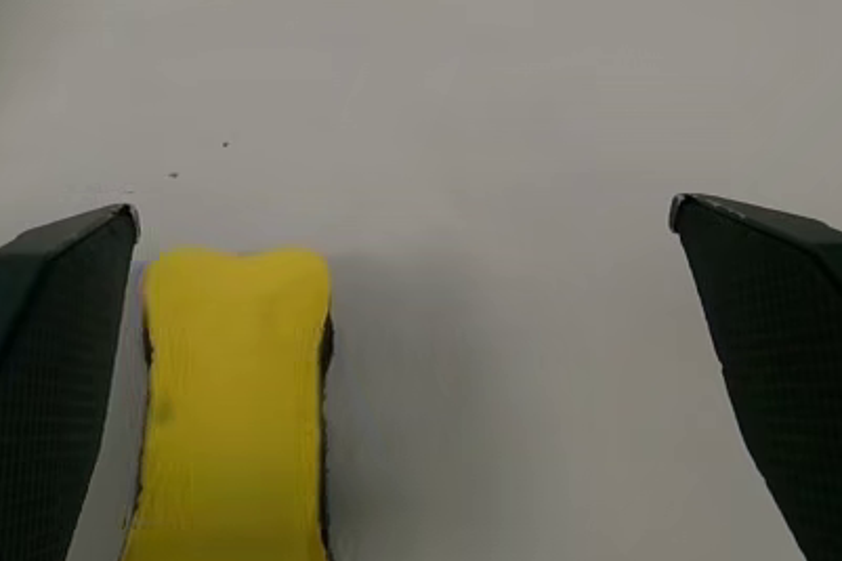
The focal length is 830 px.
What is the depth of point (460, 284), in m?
0.18
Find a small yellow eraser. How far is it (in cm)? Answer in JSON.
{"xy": [221, 438], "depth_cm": 14.1}
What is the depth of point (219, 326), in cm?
15.3
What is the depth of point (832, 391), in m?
0.07
